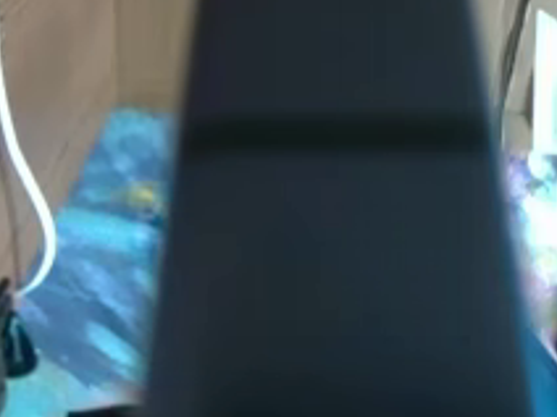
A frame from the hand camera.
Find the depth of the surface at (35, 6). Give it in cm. The depth is 65.4 cm.
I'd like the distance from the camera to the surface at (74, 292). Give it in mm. 1088 mm, roughly.
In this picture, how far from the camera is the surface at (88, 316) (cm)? The surface at (88, 316) sits about 108.8 cm away.
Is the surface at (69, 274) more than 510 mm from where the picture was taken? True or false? True
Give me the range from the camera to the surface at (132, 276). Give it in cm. That's 113.4 cm.
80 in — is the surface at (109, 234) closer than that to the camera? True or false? True
